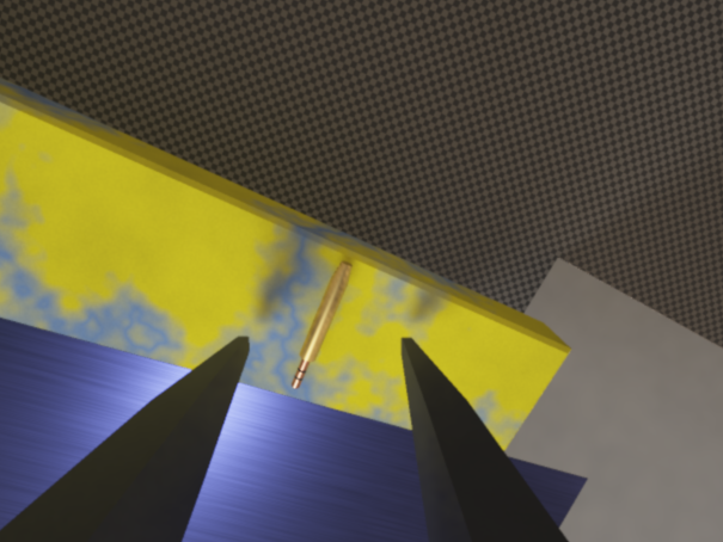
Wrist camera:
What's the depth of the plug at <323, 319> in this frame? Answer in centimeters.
15.3 centimeters.
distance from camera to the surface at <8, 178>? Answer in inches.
5.6 inches.
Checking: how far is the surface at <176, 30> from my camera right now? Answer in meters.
0.683 meters.
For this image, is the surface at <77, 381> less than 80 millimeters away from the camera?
No.
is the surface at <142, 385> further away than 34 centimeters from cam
No.
